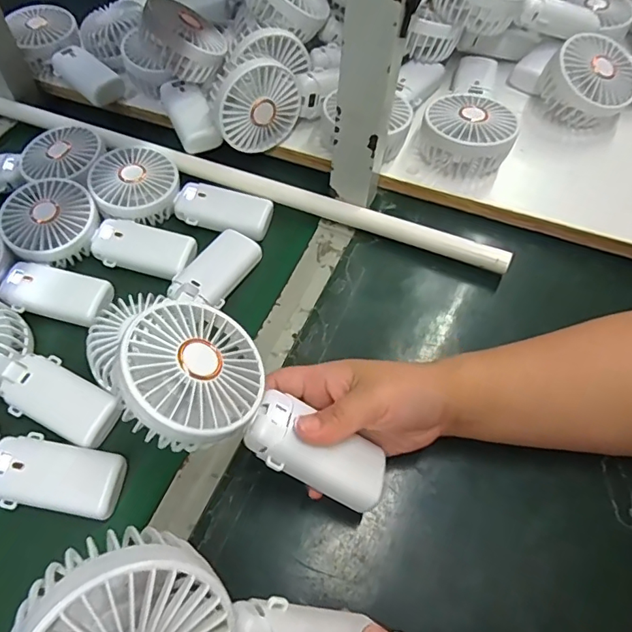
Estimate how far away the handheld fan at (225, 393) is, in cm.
31.1
